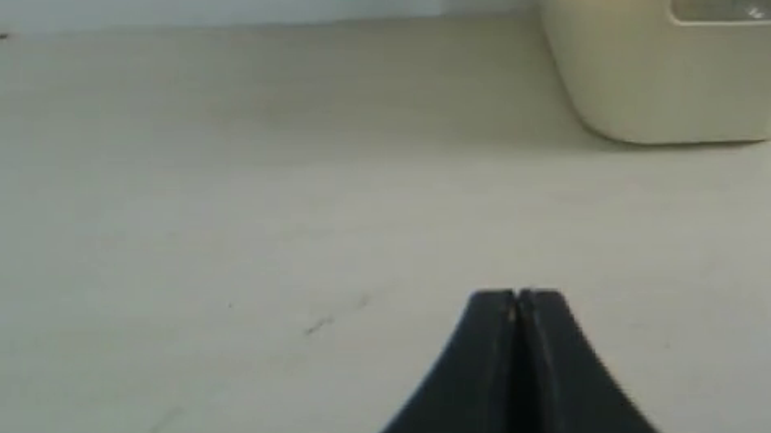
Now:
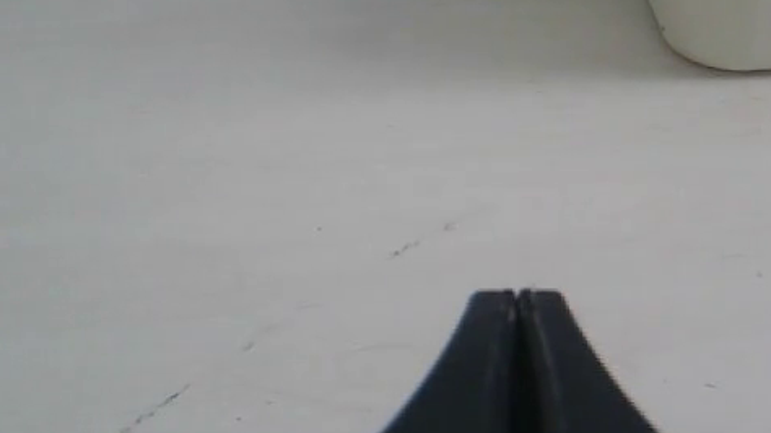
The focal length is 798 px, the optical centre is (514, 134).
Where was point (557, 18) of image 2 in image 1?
[473, 92]
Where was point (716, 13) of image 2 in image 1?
[622, 92]
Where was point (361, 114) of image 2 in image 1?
[277, 188]
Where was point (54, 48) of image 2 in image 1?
out of view
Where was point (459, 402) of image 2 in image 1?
on the gripper
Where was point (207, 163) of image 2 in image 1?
[114, 240]
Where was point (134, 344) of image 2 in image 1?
out of view
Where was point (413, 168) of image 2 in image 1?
[329, 243]
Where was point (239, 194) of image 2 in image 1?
[148, 272]
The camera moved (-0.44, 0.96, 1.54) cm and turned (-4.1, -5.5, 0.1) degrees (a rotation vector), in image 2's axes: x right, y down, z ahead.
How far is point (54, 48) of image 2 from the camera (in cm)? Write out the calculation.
Same point in image 1: out of view, so can't triangulate
Depth by eye ≈ 54.5 cm
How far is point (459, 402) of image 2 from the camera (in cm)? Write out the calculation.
Same point in image 1: it moves with the camera, so can't triangulate
Depth by eye ≈ 8.4 cm
